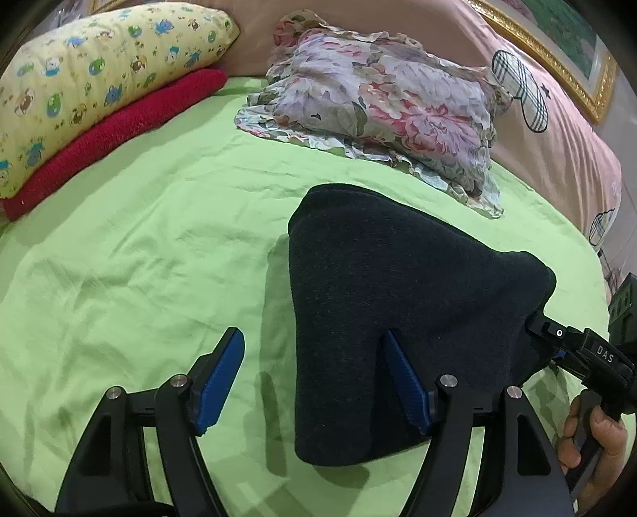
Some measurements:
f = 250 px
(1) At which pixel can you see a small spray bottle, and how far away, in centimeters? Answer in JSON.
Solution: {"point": null, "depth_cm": null}
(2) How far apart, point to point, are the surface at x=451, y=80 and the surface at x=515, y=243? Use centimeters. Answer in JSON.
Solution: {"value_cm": 29.2}
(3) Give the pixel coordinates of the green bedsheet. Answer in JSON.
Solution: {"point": [139, 258]}
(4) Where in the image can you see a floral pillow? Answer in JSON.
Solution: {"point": [382, 107]}
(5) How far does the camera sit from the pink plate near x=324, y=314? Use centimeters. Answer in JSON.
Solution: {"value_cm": null}
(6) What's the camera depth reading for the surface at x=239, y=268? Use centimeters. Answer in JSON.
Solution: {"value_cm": 17.5}
